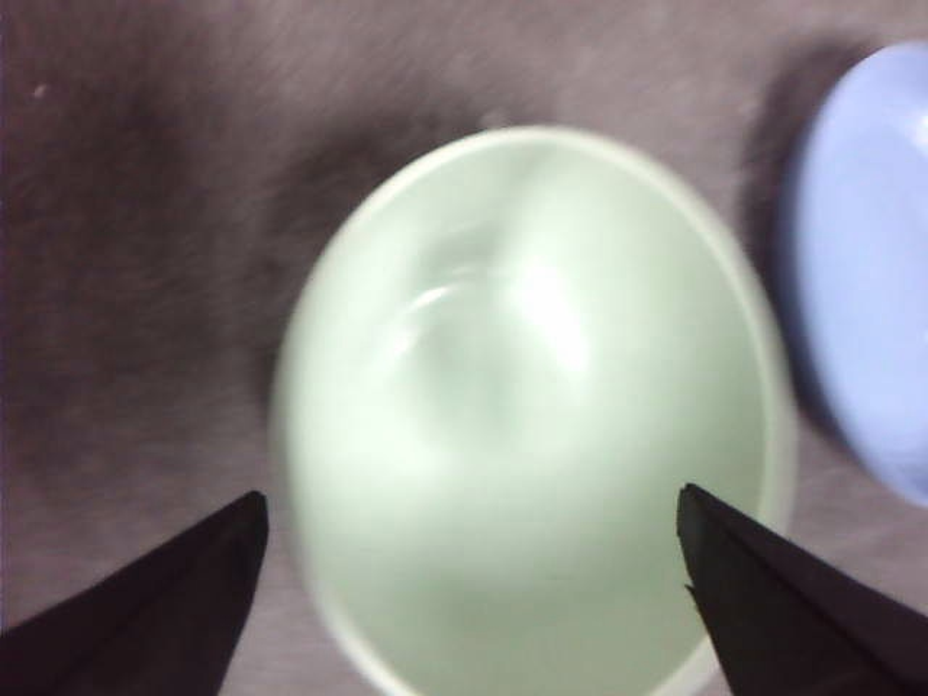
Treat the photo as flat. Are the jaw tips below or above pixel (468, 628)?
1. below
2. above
2. above
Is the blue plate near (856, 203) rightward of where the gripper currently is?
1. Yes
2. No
1. Yes
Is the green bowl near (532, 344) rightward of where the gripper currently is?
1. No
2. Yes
2. Yes
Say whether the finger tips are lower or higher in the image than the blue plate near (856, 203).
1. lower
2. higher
1. lower
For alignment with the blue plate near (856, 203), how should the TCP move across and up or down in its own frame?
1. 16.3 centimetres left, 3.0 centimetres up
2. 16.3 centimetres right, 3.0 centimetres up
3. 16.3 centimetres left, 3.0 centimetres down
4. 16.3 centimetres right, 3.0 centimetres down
2. 16.3 centimetres right, 3.0 centimetres up
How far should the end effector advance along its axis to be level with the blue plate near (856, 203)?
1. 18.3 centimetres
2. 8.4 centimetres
1. 18.3 centimetres
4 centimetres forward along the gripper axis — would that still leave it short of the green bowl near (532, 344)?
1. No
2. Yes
2. Yes
